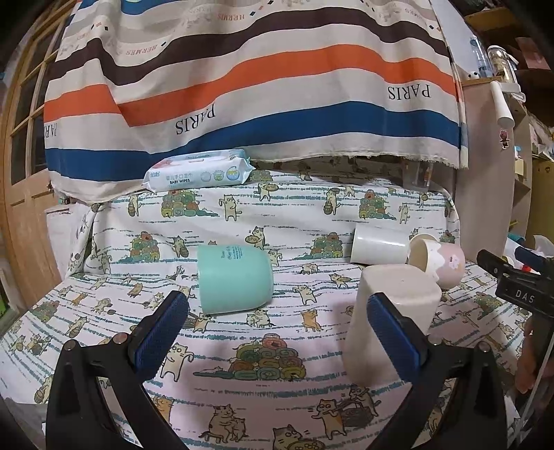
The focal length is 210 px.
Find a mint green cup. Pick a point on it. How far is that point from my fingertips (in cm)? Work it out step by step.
Where the fingertips would meet: at (275, 286), depth ~ 13.1 cm
Mint green cup: at (235, 275), depth ~ 23.6 cm
Ahead = object depth - fingertip depth = 23.6 - 13.1 = 10.5 cm
Right of the fingertips ~ -4.6 cm
Down from the fingertips ~ 1.6 cm
Total distance = sqrt(ahead**2 + right**2 + down**2) = sqrt(10.5**2 + (-4.6)**2 + 1.6**2) = 11.6 cm
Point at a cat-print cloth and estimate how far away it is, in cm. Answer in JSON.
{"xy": [260, 378], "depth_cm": 16.8}
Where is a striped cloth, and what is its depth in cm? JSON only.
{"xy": [151, 80], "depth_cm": 30.2}
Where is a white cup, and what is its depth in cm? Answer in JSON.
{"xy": [374, 245], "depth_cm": 36.7}
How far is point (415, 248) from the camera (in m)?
0.326
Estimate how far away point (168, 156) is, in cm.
43.5
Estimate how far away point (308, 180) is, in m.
0.476
